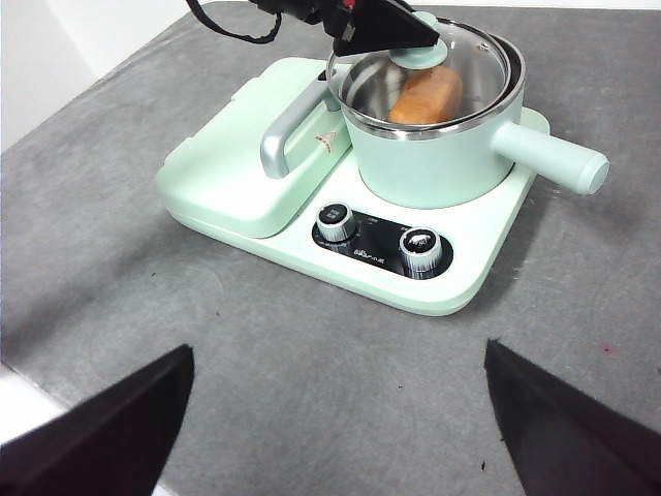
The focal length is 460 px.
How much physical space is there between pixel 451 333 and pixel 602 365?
0.114 metres

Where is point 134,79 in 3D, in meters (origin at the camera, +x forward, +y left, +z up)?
(0.856, 0.373, 0.307)

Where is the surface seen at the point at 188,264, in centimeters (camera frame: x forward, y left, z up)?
(52.3, 16.9, -1.9)

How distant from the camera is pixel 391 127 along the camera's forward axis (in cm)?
36.7

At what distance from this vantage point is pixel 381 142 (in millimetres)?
383

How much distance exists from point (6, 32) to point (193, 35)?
0.741 meters

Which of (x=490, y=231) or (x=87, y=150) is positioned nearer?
(x=490, y=231)

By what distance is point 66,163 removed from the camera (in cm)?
71.8

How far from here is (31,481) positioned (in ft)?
0.221

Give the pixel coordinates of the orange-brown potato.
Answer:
[426,95]

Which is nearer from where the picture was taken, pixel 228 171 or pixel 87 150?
pixel 228 171

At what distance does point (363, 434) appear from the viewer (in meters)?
0.362

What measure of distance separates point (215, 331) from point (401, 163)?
0.785ft

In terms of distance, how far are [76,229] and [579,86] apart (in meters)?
0.656

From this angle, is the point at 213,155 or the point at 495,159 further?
the point at 213,155

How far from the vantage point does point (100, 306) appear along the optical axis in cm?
51.0

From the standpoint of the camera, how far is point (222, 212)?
444 mm

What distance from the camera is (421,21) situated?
1.212 ft
